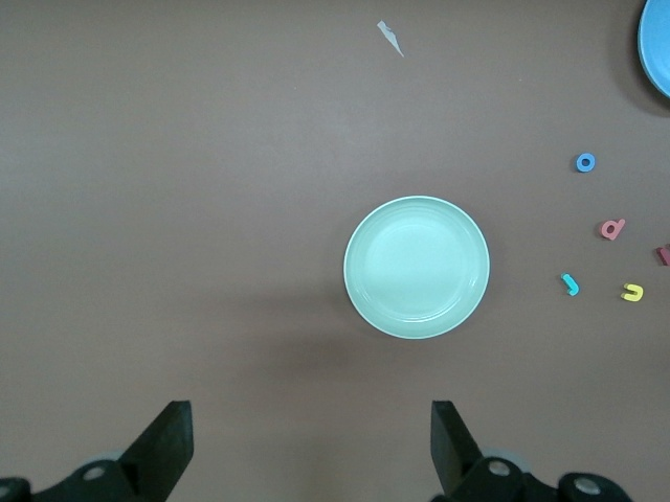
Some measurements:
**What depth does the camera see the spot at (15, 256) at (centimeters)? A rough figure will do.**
58 centimetres.

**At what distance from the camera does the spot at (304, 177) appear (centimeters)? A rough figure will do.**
56 centimetres.

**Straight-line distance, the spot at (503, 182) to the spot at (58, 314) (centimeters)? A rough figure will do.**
67 centimetres.

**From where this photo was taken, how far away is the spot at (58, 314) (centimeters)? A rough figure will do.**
59 centimetres.

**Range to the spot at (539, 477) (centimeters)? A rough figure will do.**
61 centimetres.

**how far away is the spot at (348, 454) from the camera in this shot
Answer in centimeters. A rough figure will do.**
61 centimetres.

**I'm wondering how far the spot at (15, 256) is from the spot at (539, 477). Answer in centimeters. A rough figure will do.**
85 centimetres.

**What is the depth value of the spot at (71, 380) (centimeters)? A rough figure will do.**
60 centimetres.

